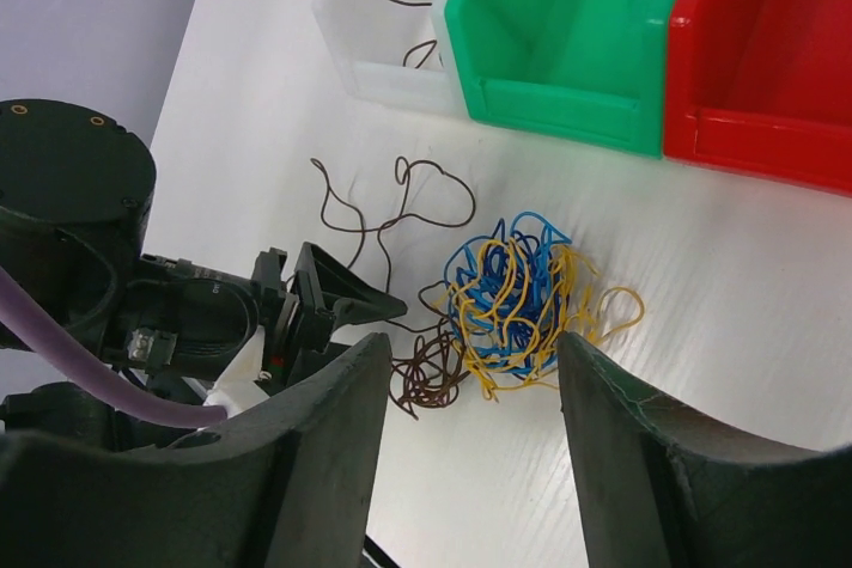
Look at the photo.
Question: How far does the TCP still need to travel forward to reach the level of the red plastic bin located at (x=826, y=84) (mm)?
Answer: 141mm.

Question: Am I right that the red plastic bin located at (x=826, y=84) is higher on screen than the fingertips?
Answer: Yes.

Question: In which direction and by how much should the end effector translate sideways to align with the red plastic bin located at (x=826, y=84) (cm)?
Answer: Right 16.4cm.

